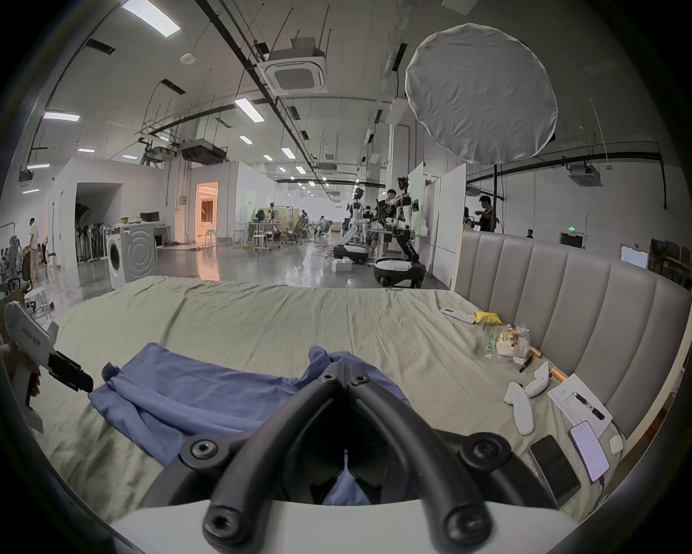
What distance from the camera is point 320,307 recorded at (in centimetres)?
77.5

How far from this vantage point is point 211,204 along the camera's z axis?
616.2 cm

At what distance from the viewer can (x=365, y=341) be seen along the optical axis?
0.563 meters

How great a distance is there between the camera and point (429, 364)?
0.459 meters

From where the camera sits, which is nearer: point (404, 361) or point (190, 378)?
point (190, 378)

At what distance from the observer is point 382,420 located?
2.47 inches

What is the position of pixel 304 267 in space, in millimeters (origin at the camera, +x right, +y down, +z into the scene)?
(-796, -195, 3834)

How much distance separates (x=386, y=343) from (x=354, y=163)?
7.920m

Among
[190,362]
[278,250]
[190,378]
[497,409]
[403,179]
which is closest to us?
[497,409]

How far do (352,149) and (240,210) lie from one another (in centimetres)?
474.2

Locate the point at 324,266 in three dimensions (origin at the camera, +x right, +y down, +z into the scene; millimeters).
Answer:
(-420, -213, 3938)

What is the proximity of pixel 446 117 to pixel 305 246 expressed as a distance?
5.530 metres

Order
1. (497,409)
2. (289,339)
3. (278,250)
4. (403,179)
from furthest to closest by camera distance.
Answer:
(278,250)
(403,179)
(289,339)
(497,409)

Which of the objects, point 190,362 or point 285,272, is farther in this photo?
point 285,272

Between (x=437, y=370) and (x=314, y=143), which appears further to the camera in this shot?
(x=314, y=143)

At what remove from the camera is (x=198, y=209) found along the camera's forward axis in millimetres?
5984

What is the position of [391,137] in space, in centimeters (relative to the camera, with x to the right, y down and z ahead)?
(139.4, -431.8, 530.5)

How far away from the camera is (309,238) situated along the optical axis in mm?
6740

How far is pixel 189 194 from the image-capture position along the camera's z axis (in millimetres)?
5786

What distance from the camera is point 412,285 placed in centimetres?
269.2

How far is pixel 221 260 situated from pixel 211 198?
3.911 m

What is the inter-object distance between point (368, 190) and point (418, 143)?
8.110 ft

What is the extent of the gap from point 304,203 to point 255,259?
3.419m
